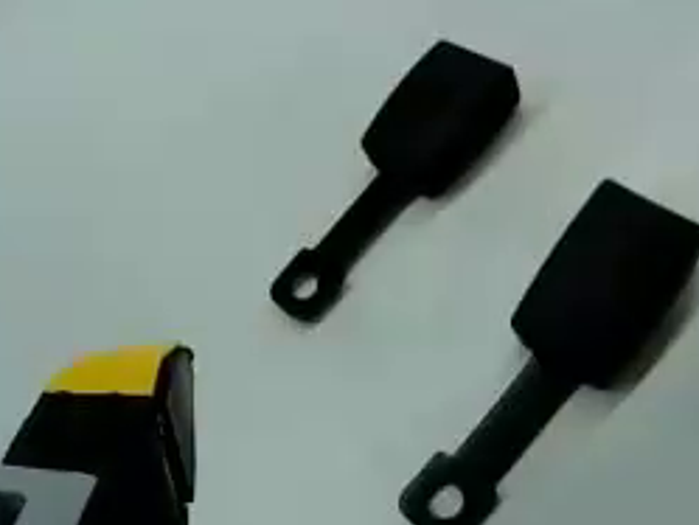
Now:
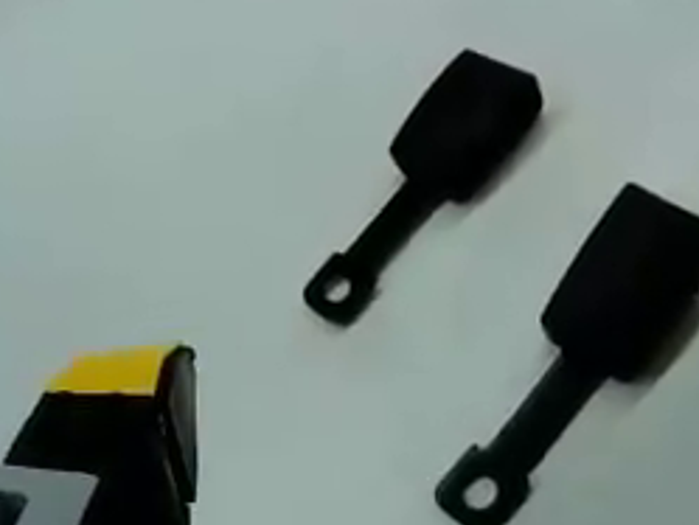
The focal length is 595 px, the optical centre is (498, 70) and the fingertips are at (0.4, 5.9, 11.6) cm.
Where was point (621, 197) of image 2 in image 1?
[598, 194]
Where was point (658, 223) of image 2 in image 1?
[636, 221]
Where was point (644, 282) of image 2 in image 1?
[621, 283]
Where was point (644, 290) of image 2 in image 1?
[621, 292]
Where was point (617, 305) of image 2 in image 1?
[592, 307]
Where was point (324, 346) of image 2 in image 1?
[291, 344]
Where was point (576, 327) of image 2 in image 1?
[549, 329]
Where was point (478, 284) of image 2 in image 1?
[449, 282]
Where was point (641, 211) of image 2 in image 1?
[618, 209]
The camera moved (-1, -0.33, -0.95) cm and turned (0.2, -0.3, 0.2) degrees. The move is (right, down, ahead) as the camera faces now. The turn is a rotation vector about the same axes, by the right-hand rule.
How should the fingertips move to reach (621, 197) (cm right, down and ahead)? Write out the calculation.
In image 1: (598, 194)
Lens distortion: too large to triangulate
Depth ≈ 23.8 cm
Right of the camera ≈ 5.1 cm
Down from the camera ≈ 5.3 cm
Offset = (right, down, depth) − fingertips = (5.1, 5.3, 23.8) − (0.4, 5.9, 11.6) = (4.7, -0.6, 12.2) cm
If I closed now, would that point be between the fingertips? no
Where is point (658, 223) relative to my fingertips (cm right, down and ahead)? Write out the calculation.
In image 1: (636, 221)
Lens distortion: too large to triangulate
Depth ≈ 22.3 cm
Right of the camera ≈ 6.3 cm
Down from the camera ≈ 6.0 cm
Offset = (right, down, depth) − fingertips = (6.3, 6.0, 22.3) − (0.4, 5.9, 11.6) = (5.9, 0.1, 10.7) cm
If I closed now, would that point be between the fingertips? no
